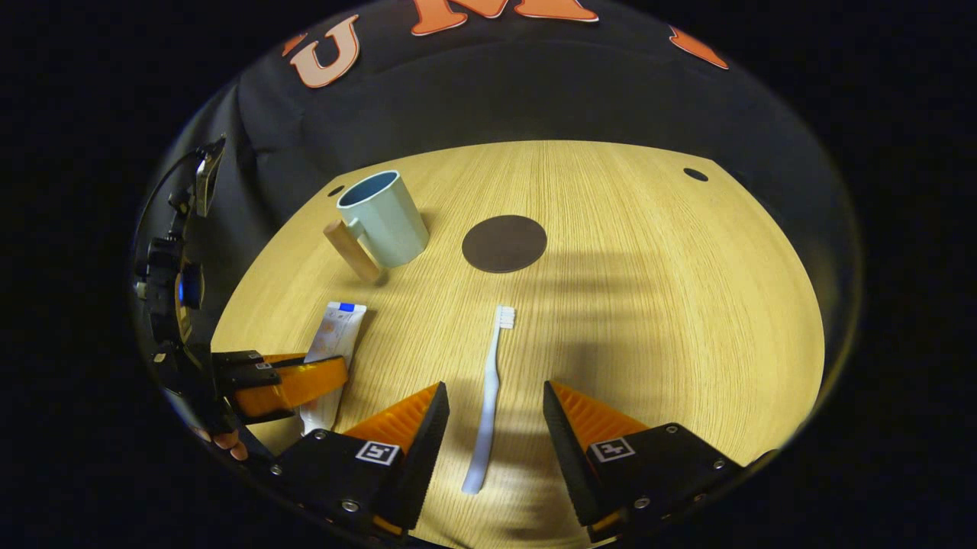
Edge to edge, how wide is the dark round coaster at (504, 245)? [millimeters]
approx. 92 mm
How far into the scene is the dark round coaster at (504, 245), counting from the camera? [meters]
approx. 0.258 m
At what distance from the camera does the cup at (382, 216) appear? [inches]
approx. 8.6 in
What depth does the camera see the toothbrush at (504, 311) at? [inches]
approx. 8.0 in
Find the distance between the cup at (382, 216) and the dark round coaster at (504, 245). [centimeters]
approx. 13.3 cm
